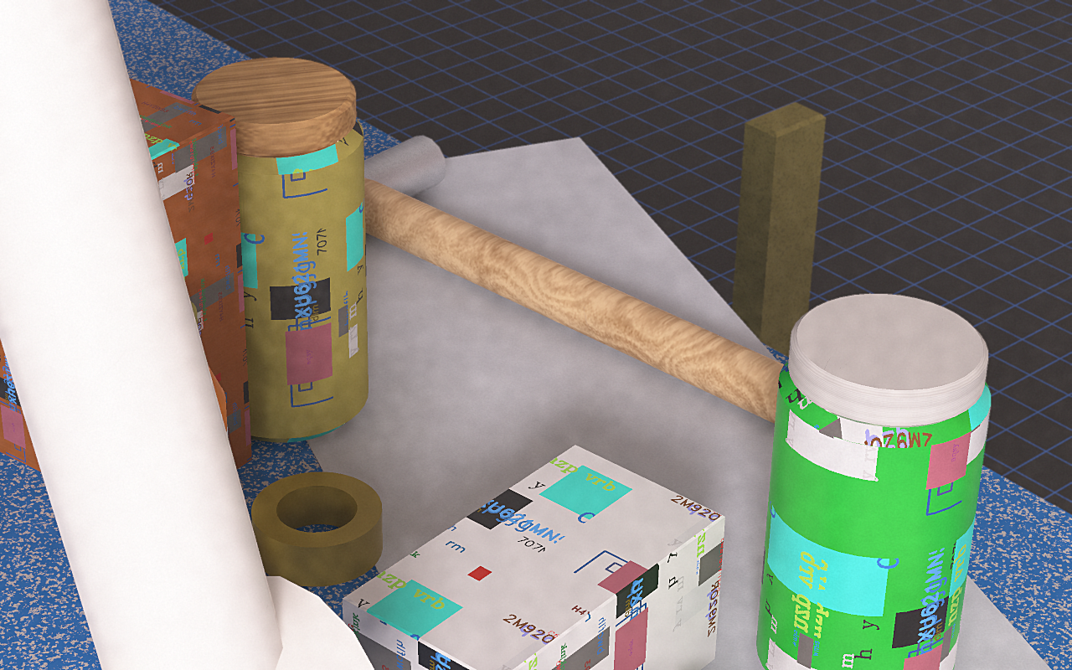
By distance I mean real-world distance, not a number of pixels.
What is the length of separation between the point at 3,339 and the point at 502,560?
28.8cm

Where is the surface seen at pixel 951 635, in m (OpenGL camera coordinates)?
(0.151, -0.109, -0.882)

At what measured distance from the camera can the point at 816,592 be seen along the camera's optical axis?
0.861m

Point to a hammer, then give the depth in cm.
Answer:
[555, 284], 110.9 cm

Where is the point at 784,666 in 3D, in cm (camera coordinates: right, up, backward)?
(9.1, -12.1, -88.7)

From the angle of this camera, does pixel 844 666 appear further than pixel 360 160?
No

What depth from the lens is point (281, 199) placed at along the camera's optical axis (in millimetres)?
968

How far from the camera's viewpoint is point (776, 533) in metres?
0.869

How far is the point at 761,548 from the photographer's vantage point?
976mm

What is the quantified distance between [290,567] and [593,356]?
0.212 metres

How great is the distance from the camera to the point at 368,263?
3.833 feet

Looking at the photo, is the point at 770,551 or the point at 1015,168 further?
the point at 1015,168

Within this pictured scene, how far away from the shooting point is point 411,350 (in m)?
1.101

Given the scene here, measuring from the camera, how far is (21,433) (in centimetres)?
100.9

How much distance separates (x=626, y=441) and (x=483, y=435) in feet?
0.202

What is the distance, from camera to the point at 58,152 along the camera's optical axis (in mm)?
575

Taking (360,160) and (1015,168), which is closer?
(360,160)

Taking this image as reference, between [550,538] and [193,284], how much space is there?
18.9 centimetres
